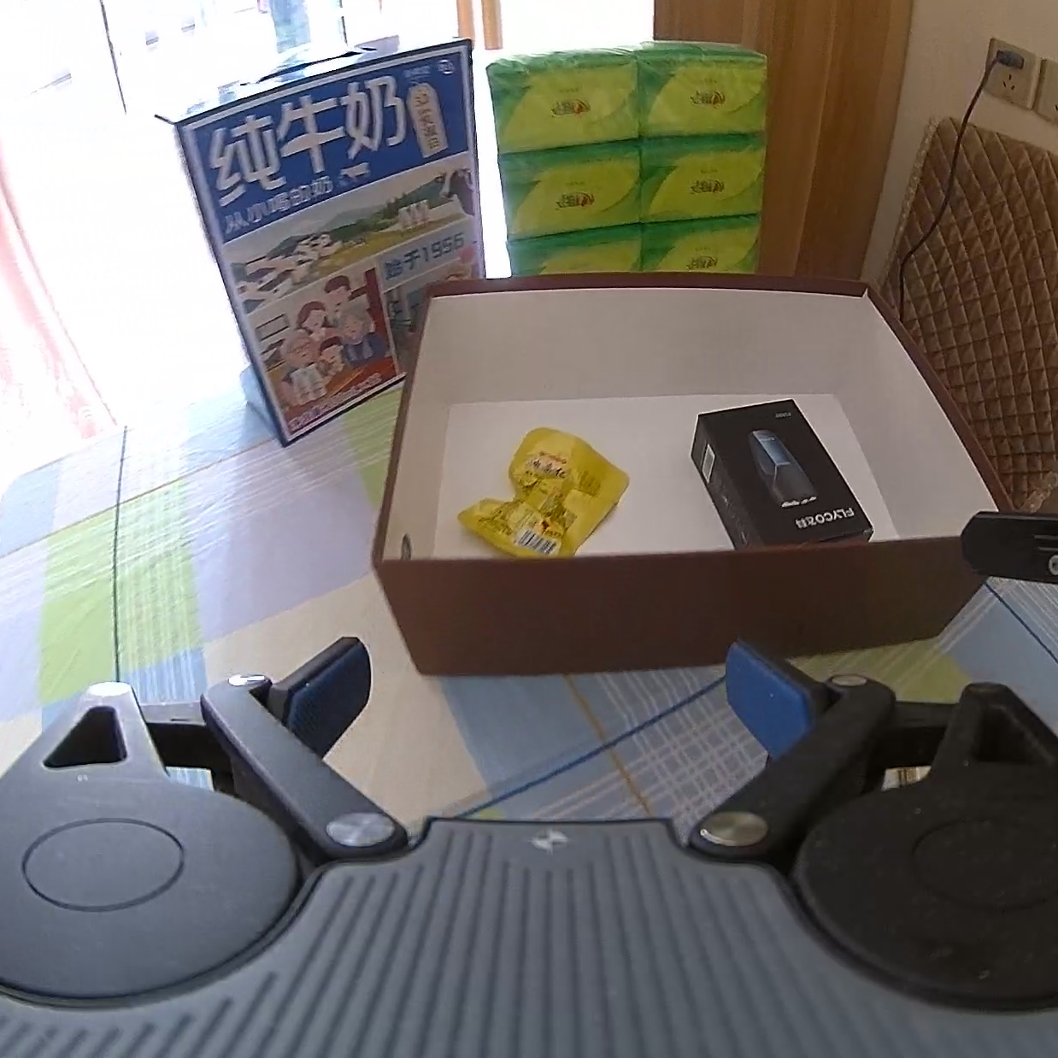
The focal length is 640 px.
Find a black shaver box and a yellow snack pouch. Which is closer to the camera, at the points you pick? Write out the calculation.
Black shaver box: pixel (777, 489), depth ~ 39.6 cm
Yellow snack pouch: pixel (563, 481), depth ~ 43.9 cm
Compare the depths: 39.6 < 43.9
Closer: black shaver box
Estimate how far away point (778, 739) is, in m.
0.111
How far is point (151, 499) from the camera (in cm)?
46.4
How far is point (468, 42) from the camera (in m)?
0.386
